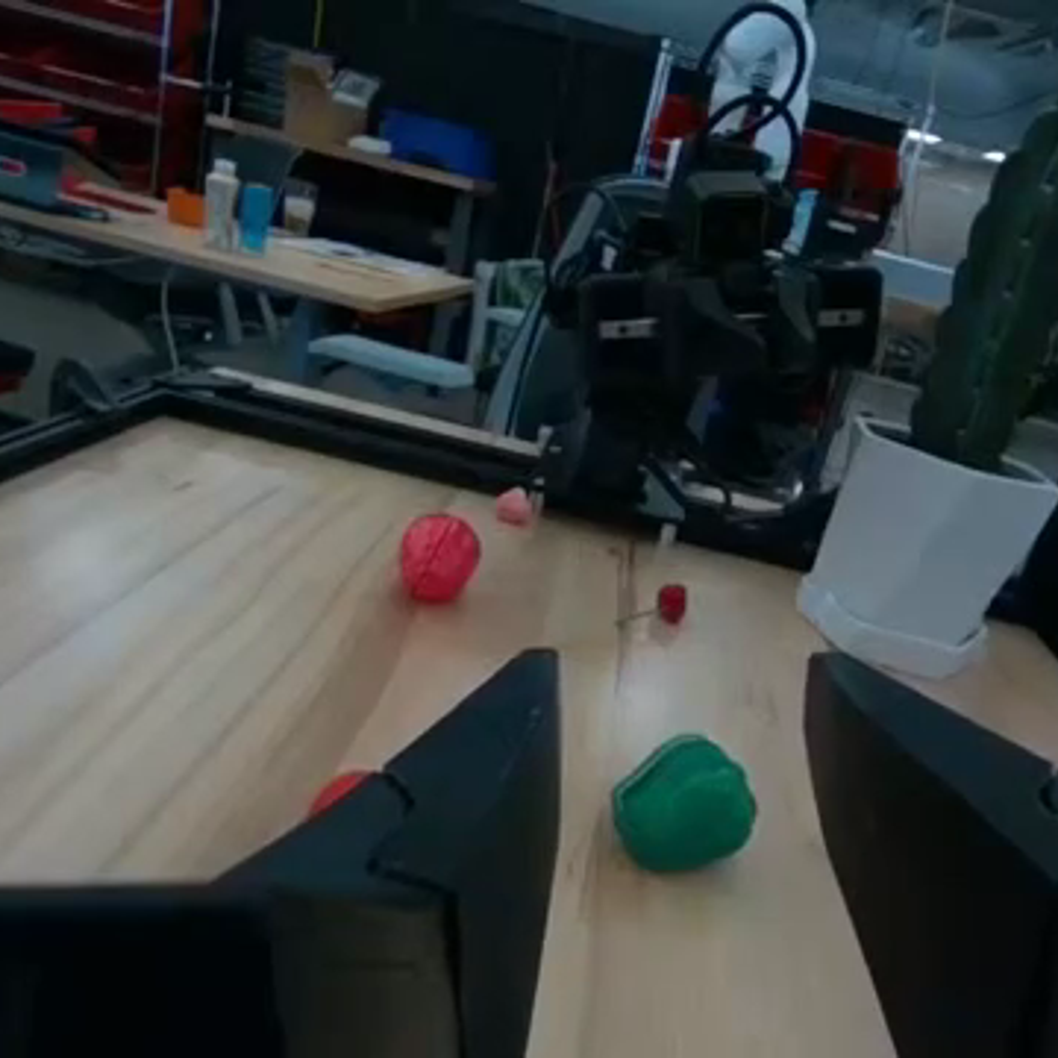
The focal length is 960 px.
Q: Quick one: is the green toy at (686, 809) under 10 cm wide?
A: Yes.
